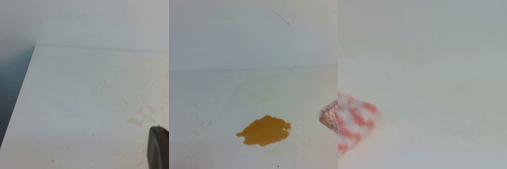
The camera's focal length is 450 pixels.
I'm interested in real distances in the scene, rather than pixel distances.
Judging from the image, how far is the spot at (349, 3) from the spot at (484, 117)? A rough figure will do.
24cm

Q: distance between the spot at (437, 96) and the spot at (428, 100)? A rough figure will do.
1cm

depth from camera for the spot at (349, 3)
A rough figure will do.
54cm

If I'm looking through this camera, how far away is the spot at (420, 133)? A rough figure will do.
36cm

